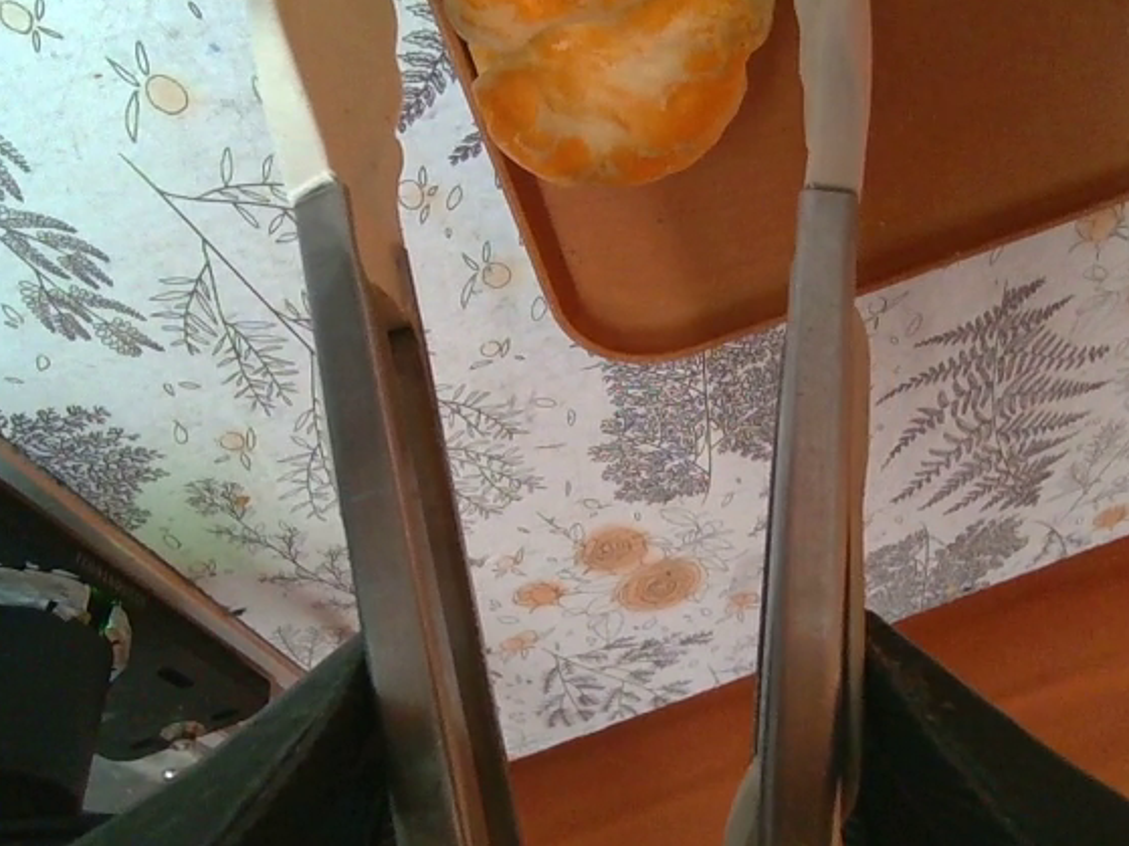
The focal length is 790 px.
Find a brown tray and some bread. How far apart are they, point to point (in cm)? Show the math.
Brown tray: pixel (1059, 37), depth ≈ 20.5 cm
Bread: pixel (610, 17), depth ≈ 13.3 cm
Gap across the image ≈ 12.2 cm
Depth gap = 20.5 - 13.3 = 7.2 cm
Distance = sqrt(gap across the image^2 + depth gap^2) = sqrt(12.2^2 + 7.2^2) = 14.2 cm
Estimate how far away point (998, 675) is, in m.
0.45
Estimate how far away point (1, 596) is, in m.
0.23
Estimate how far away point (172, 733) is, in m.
0.32
